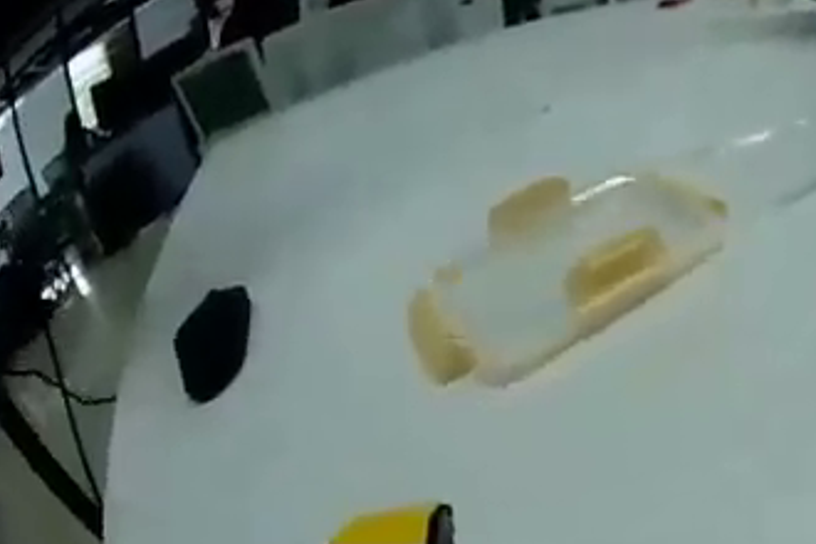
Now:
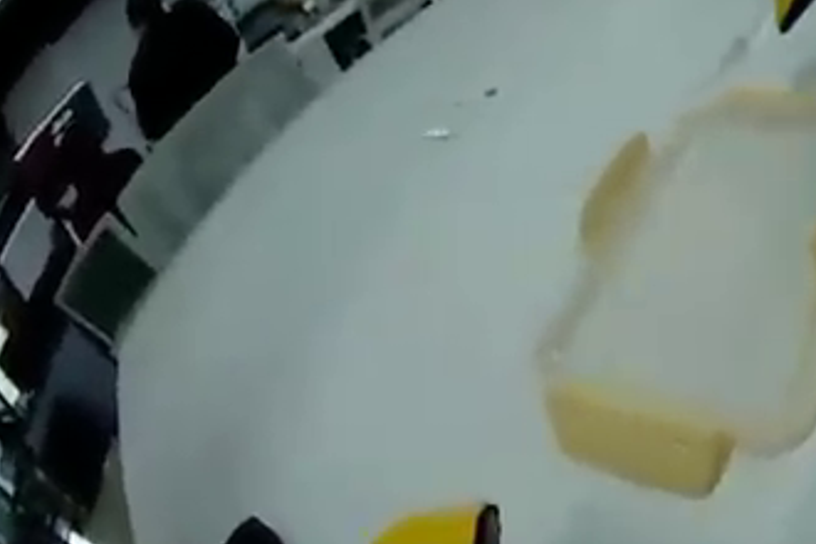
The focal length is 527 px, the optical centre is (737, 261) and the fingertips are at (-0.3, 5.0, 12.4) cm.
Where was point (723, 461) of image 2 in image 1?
[461, 371]
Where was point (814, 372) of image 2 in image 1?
[540, 355]
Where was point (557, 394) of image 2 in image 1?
[420, 301]
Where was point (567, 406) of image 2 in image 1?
[420, 306]
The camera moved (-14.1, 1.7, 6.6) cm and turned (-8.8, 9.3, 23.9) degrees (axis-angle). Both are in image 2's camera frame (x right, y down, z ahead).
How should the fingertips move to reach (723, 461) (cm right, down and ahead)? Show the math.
In image 1: (461, 371)
Lens distortion: too large to triangulate
Depth by eye ≈ 15.3 cm
Right of the camera ≈ -0.4 cm
Down from the camera ≈ 6.1 cm
Offset = (right, down, depth) - fingertips = (-0.4, 6.1, 15.3) - (-0.3, 5.0, 12.4) = (-0.1, 1.1, 2.9) cm
Between the fingers? no
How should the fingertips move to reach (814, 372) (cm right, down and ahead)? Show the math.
In image 1: (540, 355)
Lens distortion: small
With the camera's turn undone = (540, 355) rotated by (8.8, -9.3, -23.9) degrees = (487, 371)
Disparity in x = 487 - 814 = -327 px
Pixels from centre = 487 - 737 = -250 px
Depth = (focal length * move right - pixels from centre * move ahead) / disparity = (527 * (-14.1) - (-250) * 6.6) / (-327) = (-7430.7 - (-1650)) / (-327) = -5780.7 / (-327) = 17.7 cm
Right of the camera = (x - centre x) * depth / focal length = (814 - 737) * 17.7 / 527 = 2.6 cm
Down from the camera = (y - centre y) * depth / focal length = (372 - 261) * 17.7 / 527 = 3.7 cm
Offset = (right, down, depth) - fingertips = (2.6, 3.7, 17.7) - (-0.3, 5.0, 12.4) = (2.9, -1.3, 5.3) cm
Between the fingers? no
